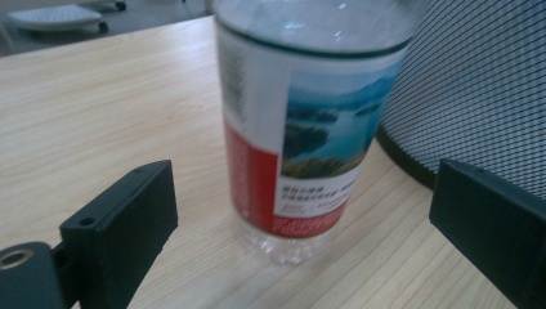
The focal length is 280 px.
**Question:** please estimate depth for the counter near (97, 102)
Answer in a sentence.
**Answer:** I'd estimate 25.5 centimeters.

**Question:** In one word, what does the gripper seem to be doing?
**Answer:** Grasping

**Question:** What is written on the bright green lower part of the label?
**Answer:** The label's lower part is red, not green.

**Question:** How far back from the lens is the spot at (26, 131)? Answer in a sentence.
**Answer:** The spot at (26, 131) sits about 22.5 centimeters away.

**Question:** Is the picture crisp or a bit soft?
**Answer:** The picture is a bit soft and slightly blurry.

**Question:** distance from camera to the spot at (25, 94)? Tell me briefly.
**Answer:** 25.4 centimeters from the camera.

